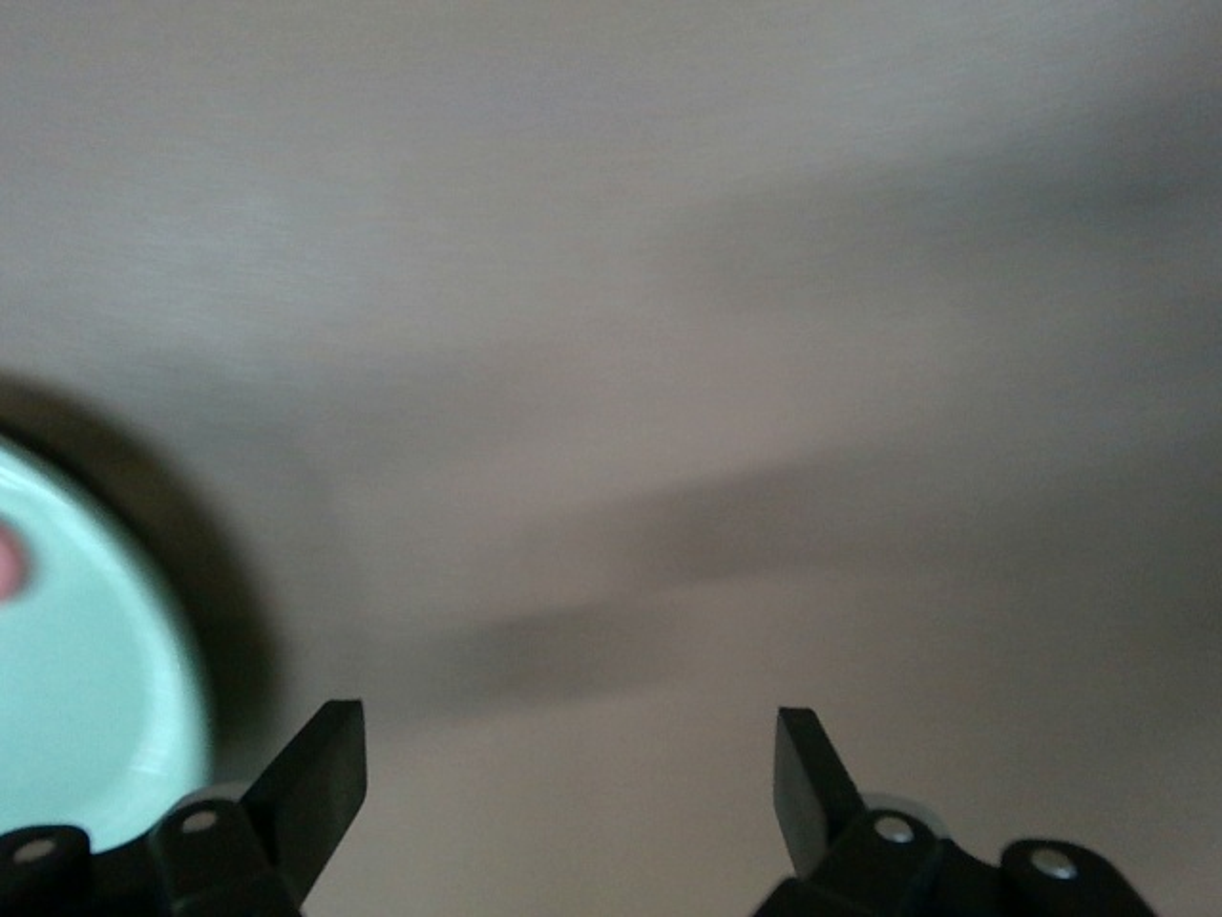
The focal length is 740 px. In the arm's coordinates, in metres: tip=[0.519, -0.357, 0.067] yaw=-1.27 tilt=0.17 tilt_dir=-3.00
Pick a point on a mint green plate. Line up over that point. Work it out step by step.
Mint green plate: at (104, 711)
Going straight down, the gripper lands at: (590, 603)
Offset right in the image ≈ -0.164 m
Offset up in the image ≈ -0.036 m
Image right, in the arm's axes = (cos(yaw), sin(yaw)) = (cos(-1.27), sin(-1.27)) = (0.296, -0.955)
Image up, in the arm's axes = (-sin(yaw), cos(yaw)) = (0.955, 0.296)
Move = offset right × image right + offset up × image up = -0.164 × (0.296, -0.955) + (-0.036) × (0.955, 0.296) = (-0.083, 0.146) m
New position = tip + move = (0.519, -0.357) + (-0.083, 0.146) = (0.436, -0.211) m
Distance to move = √((-0.083)² + 0.146²) = 0.168 m
Lined up before moving (within 0.02 m)? 0.168 ≥ 0.02, so no
